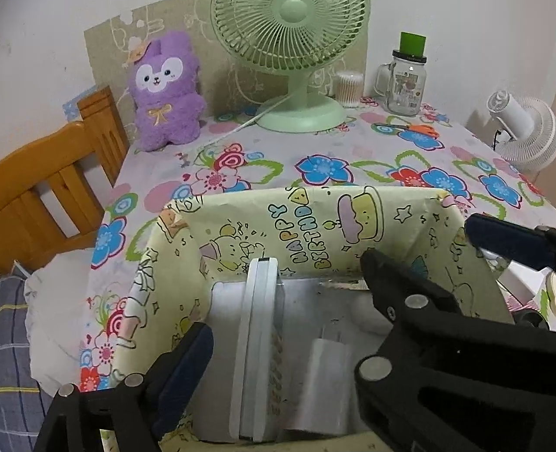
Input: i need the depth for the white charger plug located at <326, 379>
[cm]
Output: 13.9 cm.
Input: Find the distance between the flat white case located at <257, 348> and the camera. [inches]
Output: 5.6 in.
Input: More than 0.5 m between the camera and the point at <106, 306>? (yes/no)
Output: No.
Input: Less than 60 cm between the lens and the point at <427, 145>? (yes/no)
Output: Yes.
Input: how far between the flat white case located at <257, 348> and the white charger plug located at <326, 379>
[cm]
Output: 4.6 cm.
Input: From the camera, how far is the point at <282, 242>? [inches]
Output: 7.3 in.
